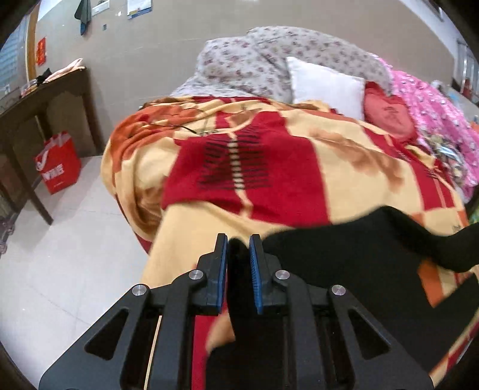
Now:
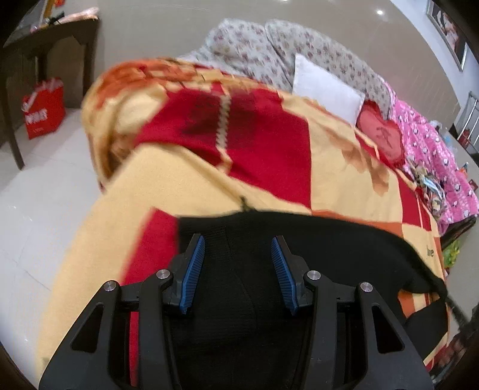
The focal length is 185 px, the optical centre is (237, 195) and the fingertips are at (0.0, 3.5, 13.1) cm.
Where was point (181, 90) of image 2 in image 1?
[189, 137]
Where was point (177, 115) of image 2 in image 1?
[193, 169]
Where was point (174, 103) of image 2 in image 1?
[187, 157]
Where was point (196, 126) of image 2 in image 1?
[212, 176]
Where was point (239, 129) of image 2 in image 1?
[251, 168]
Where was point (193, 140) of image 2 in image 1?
[213, 192]
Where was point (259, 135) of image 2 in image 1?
[271, 170]
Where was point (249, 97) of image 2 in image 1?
[253, 134]
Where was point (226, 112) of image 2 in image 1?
[236, 154]
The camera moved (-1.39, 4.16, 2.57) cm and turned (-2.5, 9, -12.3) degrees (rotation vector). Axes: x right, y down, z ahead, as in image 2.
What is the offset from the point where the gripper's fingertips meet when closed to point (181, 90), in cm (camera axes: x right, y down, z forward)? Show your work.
Match in image 1: (189, 137)
Lens distortion: too large to triangulate
Depth by eye ≈ 22.7 cm
Right of the camera ≈ -8.0 cm
Down from the camera ≈ -15.3 cm
From the fingertips = (right, down, depth) − fingertips = (-8.0, -15.3, 22.7) − (0.0, 3.5, 13.1) = (-8.0, -18.8, 9.6) cm
Between the fingers? no
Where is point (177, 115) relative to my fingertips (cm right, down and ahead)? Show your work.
Match in image 1: (193, 169)
Lens distortion: too large to triangulate
Depth by eye ≈ 22.7 cm
Right of the camera ≈ -8.1 cm
Down from the camera ≈ -10.9 cm
From the fingertips = (right, down, depth) − fingertips = (-8.1, -10.9, 22.7) − (0.0, 3.5, 13.1) = (-8.1, -14.4, 9.6) cm
Between the fingers? no
